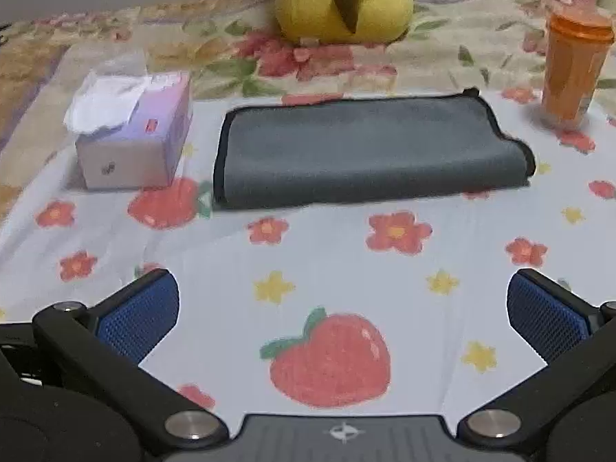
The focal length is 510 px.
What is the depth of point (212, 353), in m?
0.31
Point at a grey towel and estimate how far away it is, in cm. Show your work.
Location: (369, 148)
Edge pixels: (214, 161), (515, 138)
Apparent span = √((515 − 214)² + (161 − 138)²) = 302 px
Actual span ≈ 30.0 cm
Depth = focal length × actual span ÷ apparent span = 510 × 30.0 ÷ 302 = 50.7 cm
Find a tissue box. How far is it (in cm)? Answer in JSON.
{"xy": [135, 127], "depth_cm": 44.9}
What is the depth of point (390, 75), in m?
0.73
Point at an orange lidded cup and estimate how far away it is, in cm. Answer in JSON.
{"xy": [572, 71], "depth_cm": 53.4}
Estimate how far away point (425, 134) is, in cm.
53.4
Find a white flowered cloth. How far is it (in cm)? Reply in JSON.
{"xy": [397, 298], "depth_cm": 35.8}
